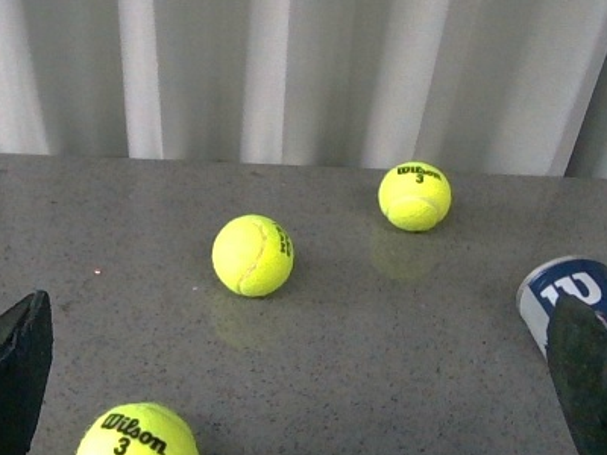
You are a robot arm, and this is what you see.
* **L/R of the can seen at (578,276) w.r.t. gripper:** Right.
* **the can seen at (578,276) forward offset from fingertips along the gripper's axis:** 9.0 inches.
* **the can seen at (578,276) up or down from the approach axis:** Down.
